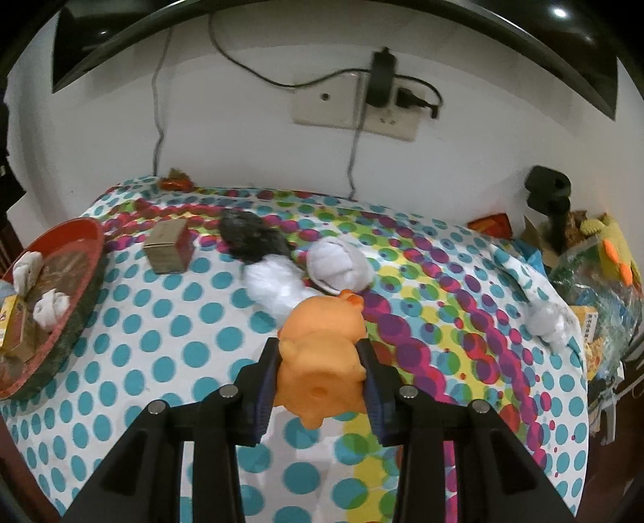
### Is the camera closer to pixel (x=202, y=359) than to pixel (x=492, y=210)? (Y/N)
Y

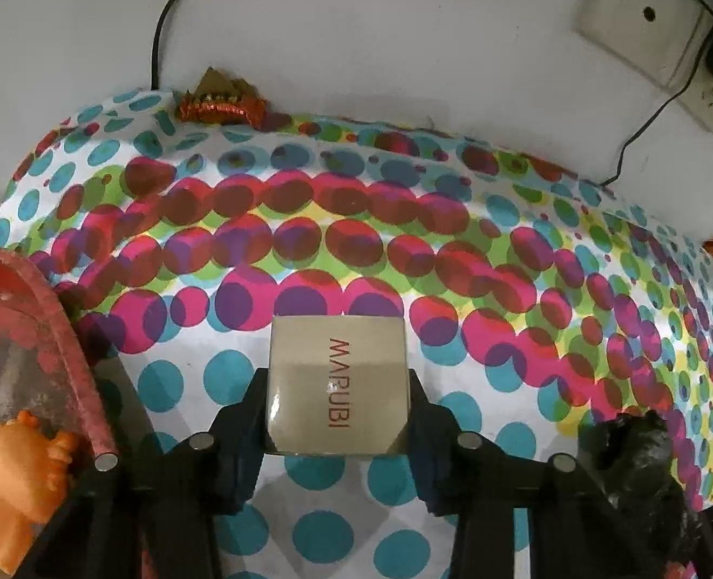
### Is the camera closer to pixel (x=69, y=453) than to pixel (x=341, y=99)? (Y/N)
Y

